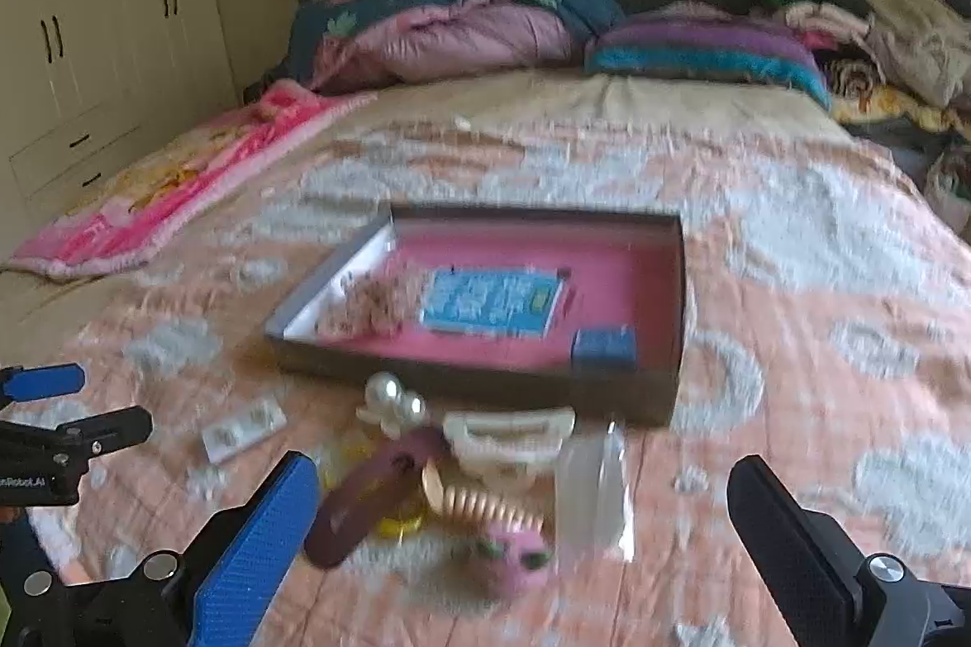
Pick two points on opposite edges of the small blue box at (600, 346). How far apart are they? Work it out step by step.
Physical span ≈ 4.1 cm
Endpoints: (572, 346), (636, 346)
Apparent span = 636 - 572 = 64 px
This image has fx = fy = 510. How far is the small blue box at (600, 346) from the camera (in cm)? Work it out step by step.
Depth = focal length × physical span / apparent span = 510 × 4.1 / 64 = 32.7 cm
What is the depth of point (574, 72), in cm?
125.3
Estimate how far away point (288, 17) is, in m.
2.175
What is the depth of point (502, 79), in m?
1.253
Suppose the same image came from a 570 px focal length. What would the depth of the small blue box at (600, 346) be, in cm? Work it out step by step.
Depth = focal length × physical span / apparent span = 570 × 4.1 / 64 = 36.5 cm
